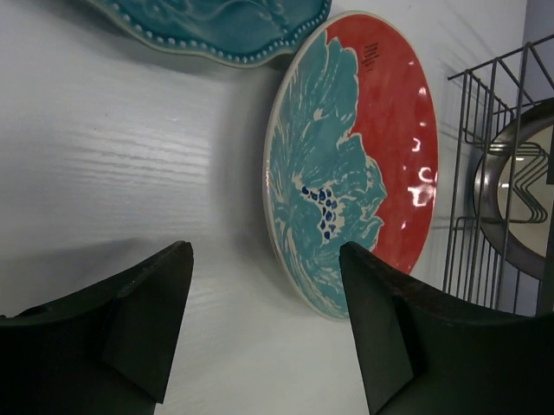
Out of the spot at (4,172) and the spot at (541,249), which one is the farther away?
Answer:
the spot at (541,249)
what is distance between the spot at (4,172) and the spot at (541,249)
Answer in centimeters.
Answer:
approx. 49.7 centimeters
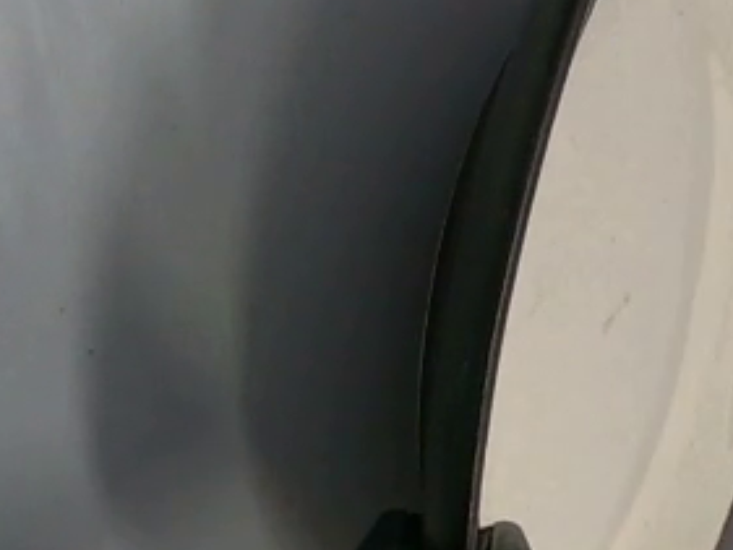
Out of the spot at (369,288) and the spot at (194,241), which one is the farther away?
Answer:
the spot at (369,288)
what is distance between the spot at (194,241) and the spot at (3,238)
Answer in centimeters.
Answer:
approx. 2.7 centimeters
